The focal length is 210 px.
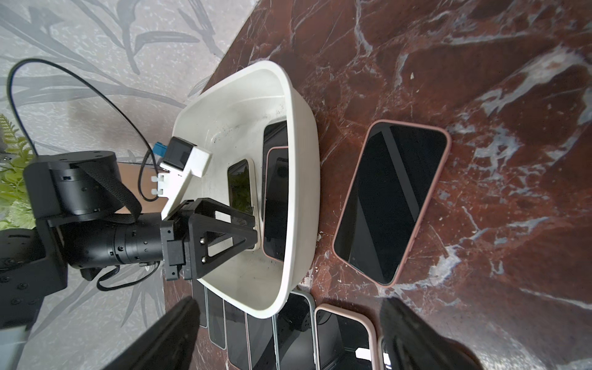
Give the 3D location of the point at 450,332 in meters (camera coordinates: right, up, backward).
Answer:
(0.141, -0.118, -0.180)

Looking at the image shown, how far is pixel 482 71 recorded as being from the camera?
0.553 ft

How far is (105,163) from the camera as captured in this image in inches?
8.62

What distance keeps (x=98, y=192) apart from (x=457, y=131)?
0.35 meters

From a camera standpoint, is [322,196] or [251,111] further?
[251,111]

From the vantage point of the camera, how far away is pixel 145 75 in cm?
49.7

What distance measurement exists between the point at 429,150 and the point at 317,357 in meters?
0.26

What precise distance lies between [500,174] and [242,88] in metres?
0.29

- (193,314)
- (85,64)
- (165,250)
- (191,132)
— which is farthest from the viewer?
(85,64)

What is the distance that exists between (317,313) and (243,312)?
0.17m

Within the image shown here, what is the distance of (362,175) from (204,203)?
0.702 ft

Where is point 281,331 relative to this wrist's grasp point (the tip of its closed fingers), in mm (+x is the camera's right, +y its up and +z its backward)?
(-11, -149, -211)

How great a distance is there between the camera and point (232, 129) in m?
0.40

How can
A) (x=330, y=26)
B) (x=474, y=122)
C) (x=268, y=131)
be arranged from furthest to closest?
(x=268, y=131) → (x=330, y=26) → (x=474, y=122)

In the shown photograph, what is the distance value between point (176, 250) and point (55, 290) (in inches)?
4.37

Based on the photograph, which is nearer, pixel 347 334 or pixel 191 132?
pixel 347 334

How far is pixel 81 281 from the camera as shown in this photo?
641mm

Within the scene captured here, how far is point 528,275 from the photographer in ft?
0.49

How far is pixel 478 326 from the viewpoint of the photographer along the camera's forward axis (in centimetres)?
16.8

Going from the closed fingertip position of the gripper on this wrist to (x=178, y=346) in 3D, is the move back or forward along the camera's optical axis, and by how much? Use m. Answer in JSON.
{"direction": "back", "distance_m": 0.017}

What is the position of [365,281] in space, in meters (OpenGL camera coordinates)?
(0.086, -0.100, -0.235)

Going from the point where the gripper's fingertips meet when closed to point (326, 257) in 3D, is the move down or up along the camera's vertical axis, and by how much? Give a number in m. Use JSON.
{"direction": "down", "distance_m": 0.035}

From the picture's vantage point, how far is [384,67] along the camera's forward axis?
222mm

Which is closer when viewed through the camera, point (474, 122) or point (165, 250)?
point (474, 122)

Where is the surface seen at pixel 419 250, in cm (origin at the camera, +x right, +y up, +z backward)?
(12.5, -5.8, -19.9)

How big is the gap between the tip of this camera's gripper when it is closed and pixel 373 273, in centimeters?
16.1

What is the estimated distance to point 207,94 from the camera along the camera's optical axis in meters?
0.32
